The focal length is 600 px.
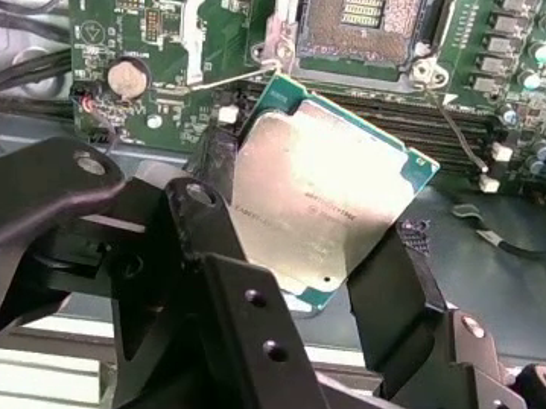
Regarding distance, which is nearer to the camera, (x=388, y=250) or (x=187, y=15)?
(x=388, y=250)

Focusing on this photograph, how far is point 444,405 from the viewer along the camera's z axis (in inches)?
3.87

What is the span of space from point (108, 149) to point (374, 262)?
0.215 meters

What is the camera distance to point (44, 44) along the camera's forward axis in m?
0.327

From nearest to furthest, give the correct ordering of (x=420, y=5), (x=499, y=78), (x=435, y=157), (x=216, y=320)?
(x=216, y=320) < (x=420, y=5) < (x=499, y=78) < (x=435, y=157)

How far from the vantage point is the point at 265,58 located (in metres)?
0.305

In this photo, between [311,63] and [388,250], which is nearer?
[388,250]

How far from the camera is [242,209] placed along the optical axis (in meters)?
0.148

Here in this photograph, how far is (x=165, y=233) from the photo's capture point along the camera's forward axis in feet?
0.351

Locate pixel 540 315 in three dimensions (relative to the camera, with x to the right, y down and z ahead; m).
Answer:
(0.122, 0.051, 0.274)

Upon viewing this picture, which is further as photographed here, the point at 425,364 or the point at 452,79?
the point at 452,79

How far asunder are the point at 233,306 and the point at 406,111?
0.862 feet

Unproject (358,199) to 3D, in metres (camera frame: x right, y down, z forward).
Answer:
(0.021, -0.001, 0.146)

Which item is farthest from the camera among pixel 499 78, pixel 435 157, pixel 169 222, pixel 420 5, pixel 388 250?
pixel 435 157

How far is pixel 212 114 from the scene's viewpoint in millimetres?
327

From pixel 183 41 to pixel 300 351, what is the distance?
251 mm

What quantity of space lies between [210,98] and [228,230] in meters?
0.227

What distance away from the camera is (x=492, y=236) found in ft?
1.044

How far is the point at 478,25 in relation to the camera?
301 millimetres

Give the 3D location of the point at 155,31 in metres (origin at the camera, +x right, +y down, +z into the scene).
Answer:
(-0.059, -0.087, 0.305)

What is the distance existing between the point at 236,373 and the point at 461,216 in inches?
11.25

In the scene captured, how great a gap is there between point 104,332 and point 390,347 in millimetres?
120

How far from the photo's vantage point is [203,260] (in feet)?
0.301
